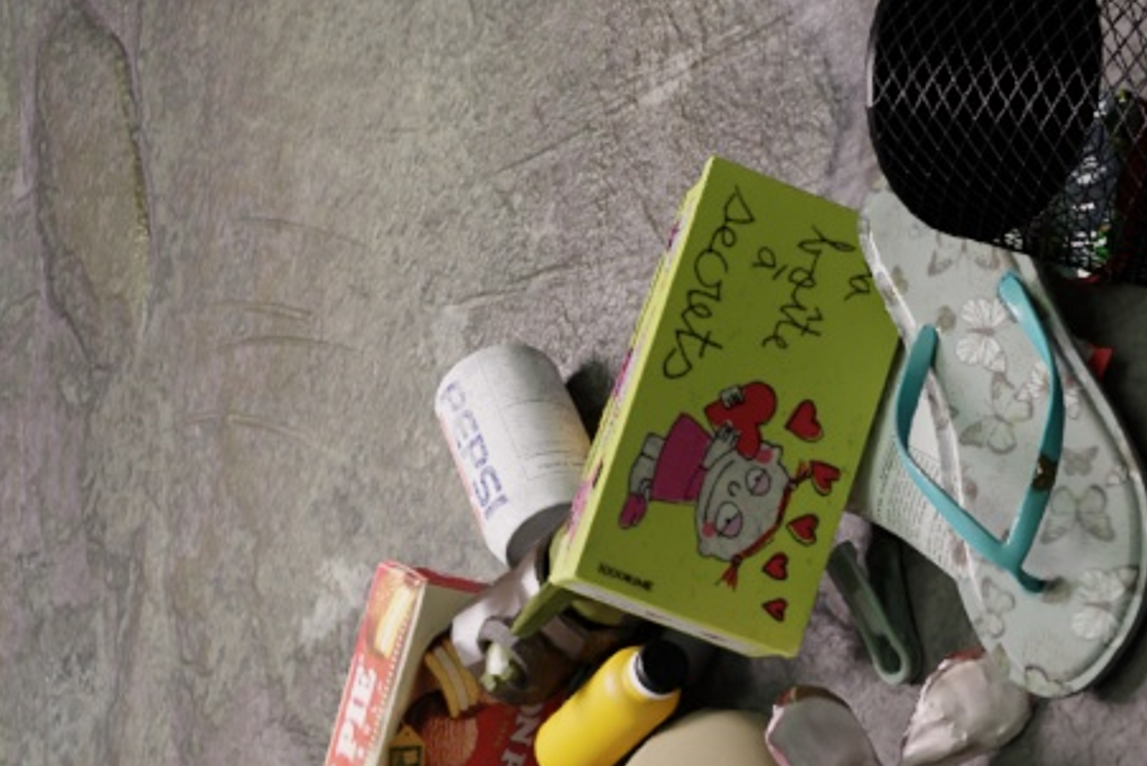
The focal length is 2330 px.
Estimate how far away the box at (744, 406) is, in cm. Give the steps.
Edges: (826, 198), (665, 627)
Actual size ~ 22.5 cm
Size in the image = sqrt((826 - 665)**2 + (627 - 198)**2) = 458 px
Depth = focal length * actual size / size in the image = 2330 * 22.5 / 458 = 114.5 cm
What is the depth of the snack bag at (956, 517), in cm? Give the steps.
Edges: (1032, 301), (1031, 592)
Actual size ~ 14.0 cm
Size in the image = sqrt((1032 - 1031)**2 + (592 - 301)**2) = 291 px
Depth = focal length * actual size / size in the image = 2330 * 14.0 / 291 = 112.1 cm
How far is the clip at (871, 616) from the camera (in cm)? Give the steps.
Edges: (863, 530), (904, 686)
Actual size ~ 7.9 cm
Size in the image = sqrt((904 - 863)**2 + (686 - 530)**2) = 161 px
Depth = focal length * actual size / size in the image = 2330 * 7.9 / 161 = 114.3 cm
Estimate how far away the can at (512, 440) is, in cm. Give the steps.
Edges: (469, 353), (547, 544)
Actual size ~ 12.2 cm
Size in the image = sqrt((547 - 469)**2 + (544 - 353)**2) = 206 px
Depth = focal length * actual size / size in the image = 2330 * 12.2 / 206 = 138.0 cm
